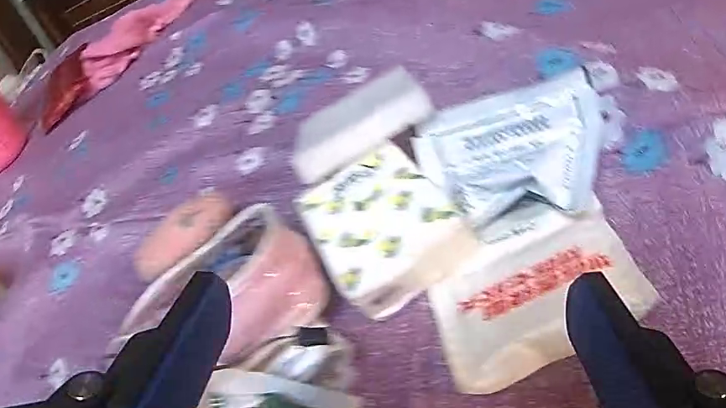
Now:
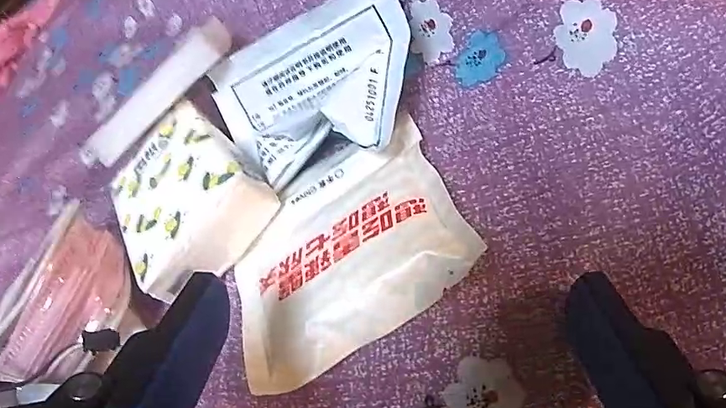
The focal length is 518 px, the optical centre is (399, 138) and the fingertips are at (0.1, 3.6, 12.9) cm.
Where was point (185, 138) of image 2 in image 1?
[395, 173]
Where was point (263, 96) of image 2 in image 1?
[461, 150]
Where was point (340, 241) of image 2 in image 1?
[541, 279]
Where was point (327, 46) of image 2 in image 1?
[529, 120]
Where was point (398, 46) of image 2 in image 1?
[591, 134]
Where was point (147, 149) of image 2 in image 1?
[346, 175]
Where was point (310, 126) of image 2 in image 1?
[511, 184]
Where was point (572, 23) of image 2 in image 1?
[721, 138]
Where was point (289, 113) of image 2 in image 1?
[487, 169]
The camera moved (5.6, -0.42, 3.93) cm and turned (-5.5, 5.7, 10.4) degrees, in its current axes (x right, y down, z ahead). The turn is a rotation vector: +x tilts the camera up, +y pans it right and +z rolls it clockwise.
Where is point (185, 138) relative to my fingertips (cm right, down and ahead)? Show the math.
In image 1: (395, 173)
Lens distortion: too large to triangulate
Estimated depth ≈ 17.8 cm
Right of the camera ≈ -7.8 cm
Down from the camera ≈ 0.0 cm
From the fingertips = (right, down, depth) − fingertips = (-7.8, 0.0, 17.8) − (0.1, 3.6, 12.9) = (-7.9, -3.6, 4.9) cm
Between the fingers? no
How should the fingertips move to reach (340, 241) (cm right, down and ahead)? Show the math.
In image 1: (541, 279)
Lens distortion: small
Corrected for the turn = (541, 279) rotated by (5.5, -5.7, -10.4) degrees = (503, 202)
Disparity in x = 503 − 340 = 163 px
Pixels from centre = 503 − 399 = 104 px
Depth = (focal length × move right − pixels from centre × move ahead) / disparity = (518 × 5.6 − 104 × 3.93) / 163 = (2900.8 − 408.72) / 163 = 2492.08 / 163 = 15.3 cm
Right of the camera = (x − centre x) × depth / focal length = (340 − 399) × 15.3 / 518 = -1.7 cm
Down from the camera = (y − centre y) × depth / focal length = (241 − 138) × 15.3 / 518 = 3.0 cm
From the fingertips = (right, down, depth) − fingertips = (-1.7, 3.0, 15.3) − (0.1, 3.6, 12.9) = (-1.8, -0.6, 2.4) cm
Between the fingers? no
